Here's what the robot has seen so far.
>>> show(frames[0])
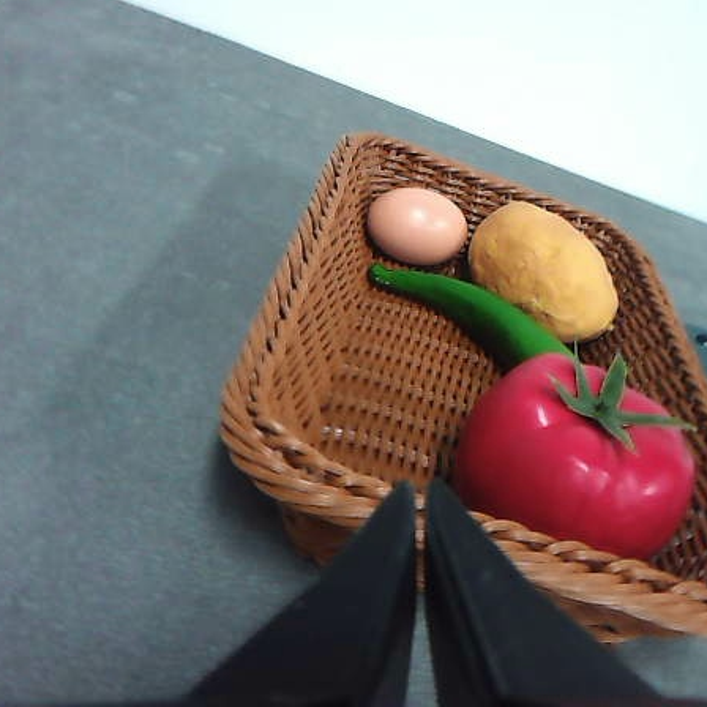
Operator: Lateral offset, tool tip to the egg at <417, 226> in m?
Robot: Probably 0.003m to the left.
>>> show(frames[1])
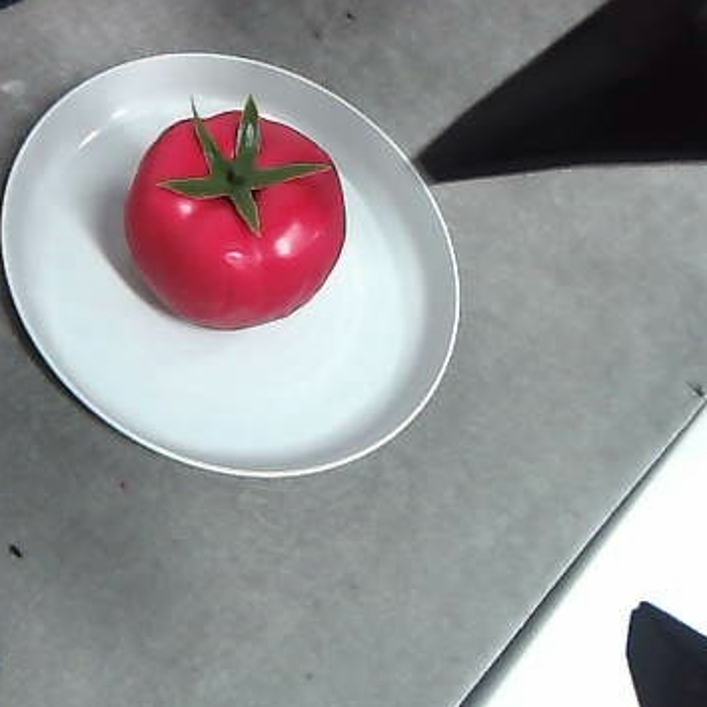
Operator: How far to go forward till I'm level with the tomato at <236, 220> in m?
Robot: It's 0.206m.
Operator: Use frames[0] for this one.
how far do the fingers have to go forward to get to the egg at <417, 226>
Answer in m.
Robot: About 0.284m.
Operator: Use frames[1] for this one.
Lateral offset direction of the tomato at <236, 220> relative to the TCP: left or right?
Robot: My answer: left.
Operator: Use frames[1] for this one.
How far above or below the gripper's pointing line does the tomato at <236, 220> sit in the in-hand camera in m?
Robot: Looks like 0.025m up.
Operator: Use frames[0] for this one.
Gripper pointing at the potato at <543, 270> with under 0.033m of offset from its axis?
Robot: No
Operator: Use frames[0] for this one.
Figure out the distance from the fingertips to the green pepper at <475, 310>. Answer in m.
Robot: 0.246m from the fingertips.
